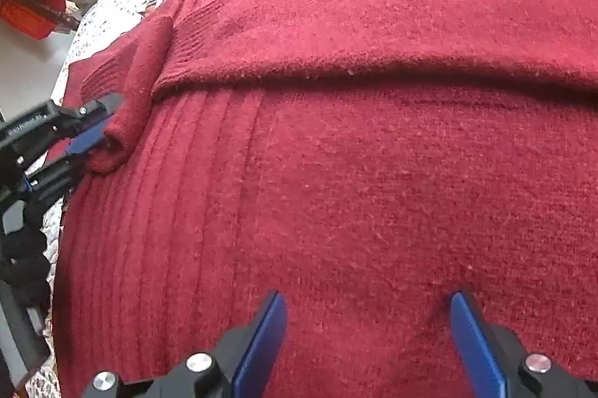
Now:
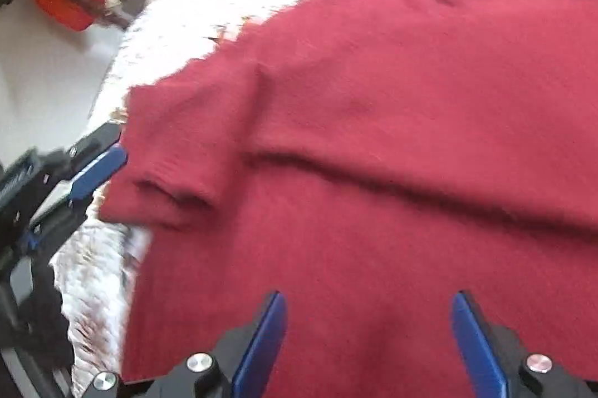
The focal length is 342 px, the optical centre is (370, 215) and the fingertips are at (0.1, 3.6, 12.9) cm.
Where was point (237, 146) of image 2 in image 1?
[144, 91]
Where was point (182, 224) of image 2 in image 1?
[109, 168]
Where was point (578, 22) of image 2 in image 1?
out of view
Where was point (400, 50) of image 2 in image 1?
out of view
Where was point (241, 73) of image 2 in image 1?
[154, 29]
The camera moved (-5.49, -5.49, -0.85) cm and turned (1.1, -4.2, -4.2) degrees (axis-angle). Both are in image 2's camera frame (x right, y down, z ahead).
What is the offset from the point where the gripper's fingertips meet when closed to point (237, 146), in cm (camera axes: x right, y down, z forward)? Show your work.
Match in image 1: (144, 91)
Lens distortion: too large to triangulate
Estimated depth: about 23.1 cm
Right of the camera: about -9.6 cm
Down from the camera: about -4.9 cm
Offset = (right, down, depth) - fingertips = (-9.6, -4.9, 23.1) - (0.1, 3.6, 12.9) = (-9.7, -8.5, 10.2) cm
Between the fingers? no
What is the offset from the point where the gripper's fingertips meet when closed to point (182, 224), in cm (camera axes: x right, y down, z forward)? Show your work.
Match in image 1: (109, 168)
Lens distortion: too large to triangulate
Estimated depth: about 23.1 cm
Right of the camera: about -14.2 cm
Down from the camera: about 0.7 cm
Offset = (right, down, depth) - fingertips = (-14.2, 0.7, 23.1) - (0.1, 3.6, 12.9) = (-14.3, -2.9, 10.2) cm
Between the fingers? no
